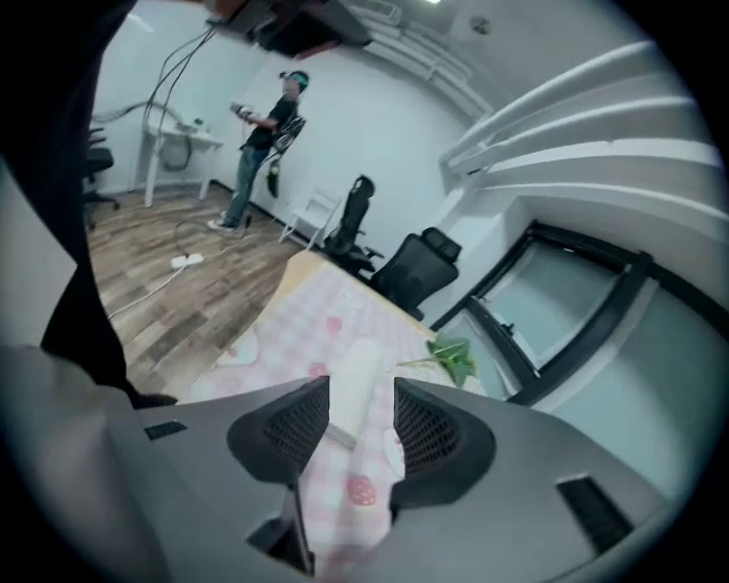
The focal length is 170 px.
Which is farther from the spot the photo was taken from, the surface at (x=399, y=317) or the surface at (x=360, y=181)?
The surface at (x=360, y=181) sits farther back.
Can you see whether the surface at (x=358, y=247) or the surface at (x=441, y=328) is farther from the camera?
The surface at (x=358, y=247) is further.
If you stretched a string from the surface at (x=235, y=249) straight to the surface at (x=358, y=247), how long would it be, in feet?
Straight line: 4.0 ft.
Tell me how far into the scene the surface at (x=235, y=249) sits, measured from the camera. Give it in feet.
Depth: 4.7 ft.
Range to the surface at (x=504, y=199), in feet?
Around 3.6 ft.
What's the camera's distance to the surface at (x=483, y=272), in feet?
Around 4.1 ft.
